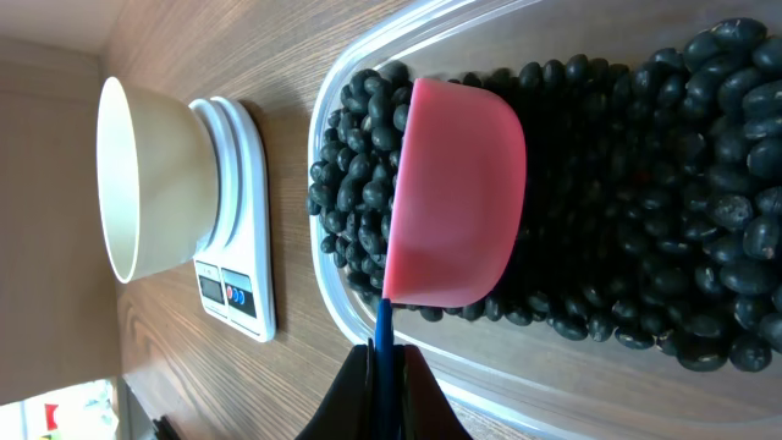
(1) Are my fingertips within 10 cm of the scale at (x=232, y=263)? (yes/no)
Solution: no
